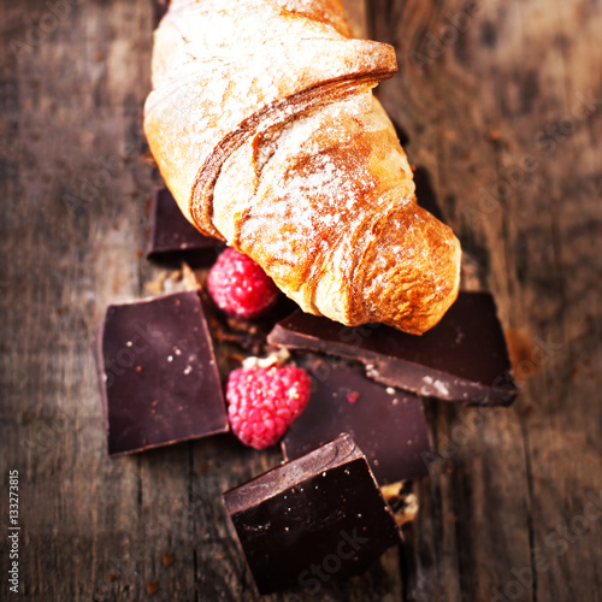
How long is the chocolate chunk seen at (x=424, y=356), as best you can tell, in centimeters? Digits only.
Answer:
5.7
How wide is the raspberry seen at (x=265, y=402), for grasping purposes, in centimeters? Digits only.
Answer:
2.1
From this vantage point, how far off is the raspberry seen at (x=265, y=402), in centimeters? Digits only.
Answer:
19.6
